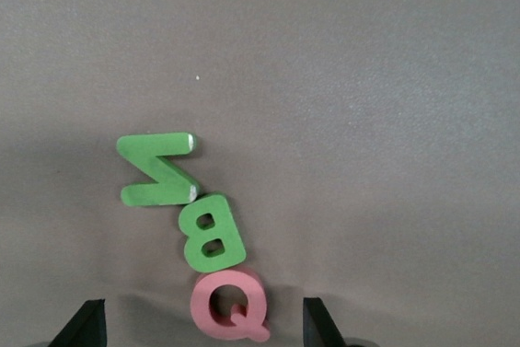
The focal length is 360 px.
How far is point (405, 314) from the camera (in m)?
0.16
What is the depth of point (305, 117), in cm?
15.2
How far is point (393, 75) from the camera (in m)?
0.15
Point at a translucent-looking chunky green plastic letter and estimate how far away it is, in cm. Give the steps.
Position in the image: (175, 187)
Edges: (156, 134), (160, 204)
Size in pixels = sqrt((160 - 156)^2 + (204 - 134)^2) = 70 px
Actual size ≈ 2.9 cm
Distance = focal length * actual size / size in pixels = 360 * 2.9 / 70 = 14.9 cm
